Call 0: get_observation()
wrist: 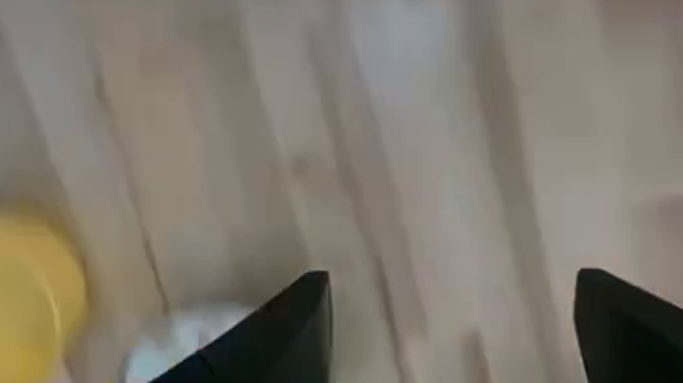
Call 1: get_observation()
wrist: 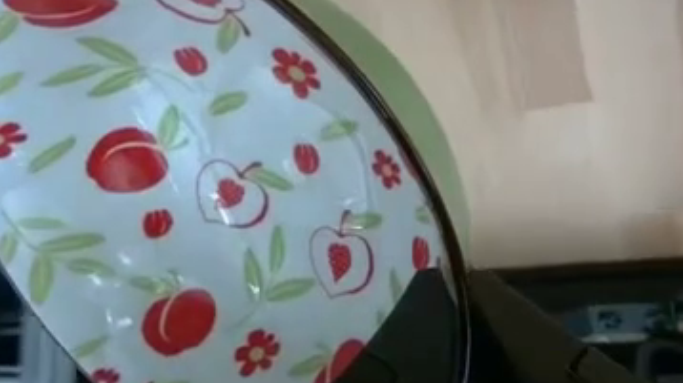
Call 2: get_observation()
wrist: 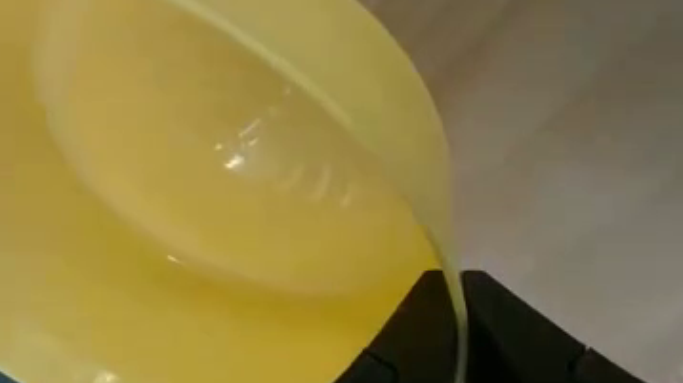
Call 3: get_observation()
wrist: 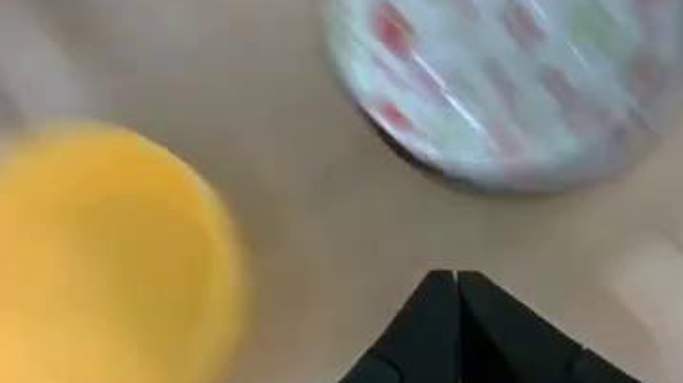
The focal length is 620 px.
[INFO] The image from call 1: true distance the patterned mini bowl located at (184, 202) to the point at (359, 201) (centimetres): 4.4
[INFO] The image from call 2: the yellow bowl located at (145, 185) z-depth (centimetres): 15.5
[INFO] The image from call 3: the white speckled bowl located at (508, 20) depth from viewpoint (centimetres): 24.5
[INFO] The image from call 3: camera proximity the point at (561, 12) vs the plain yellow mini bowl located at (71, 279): point at (561, 12)
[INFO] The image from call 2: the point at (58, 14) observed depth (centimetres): 12.9
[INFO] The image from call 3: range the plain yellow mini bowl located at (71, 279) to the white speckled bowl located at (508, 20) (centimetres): 21.0
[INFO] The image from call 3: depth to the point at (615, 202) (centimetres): 25.6
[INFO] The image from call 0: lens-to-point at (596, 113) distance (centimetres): 29.9
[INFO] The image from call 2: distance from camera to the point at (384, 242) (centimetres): 14.0
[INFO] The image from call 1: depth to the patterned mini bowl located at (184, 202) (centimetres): 14.8
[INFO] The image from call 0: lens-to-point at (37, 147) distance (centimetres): 37.7
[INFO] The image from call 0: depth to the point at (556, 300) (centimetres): 32.9
